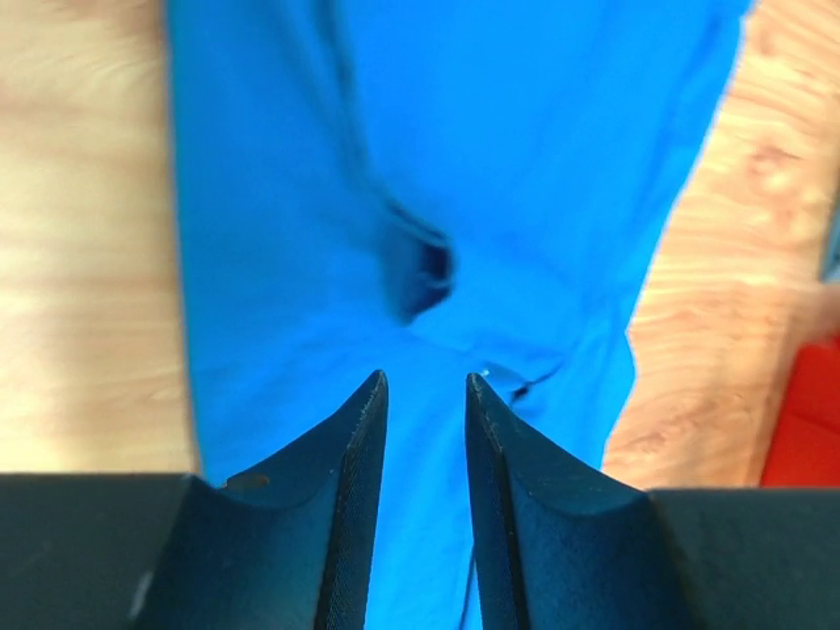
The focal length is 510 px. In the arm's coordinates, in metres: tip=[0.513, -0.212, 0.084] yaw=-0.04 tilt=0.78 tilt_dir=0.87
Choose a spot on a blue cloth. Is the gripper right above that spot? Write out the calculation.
Blue cloth: at (429, 187)
Spot straight below the gripper: (344, 335)
Offset right in the picture: about 0.035 m
Offset up in the picture: about 0.055 m
Picture right, in the arm's axes = (cos(yaw), sin(yaw)) = (cos(-0.04), sin(-0.04)) = (0.999, -0.040)
Picture up, in the arm's axes = (-sin(yaw), cos(yaw)) = (0.040, 0.999)
Move = offset right * picture right + offset up * picture up = 0.035 * (0.999, -0.040) + 0.055 * (0.040, 0.999) = (0.037, 0.054) m
Goal = tip + move = (0.513, -0.212) + (0.037, 0.054) = (0.550, -0.158) m
Distance to move = sqrt(0.037^2 + 0.054^2) = 0.065 m
Lined up (within 0.02 m)? 0.065 >= 0.02, so no
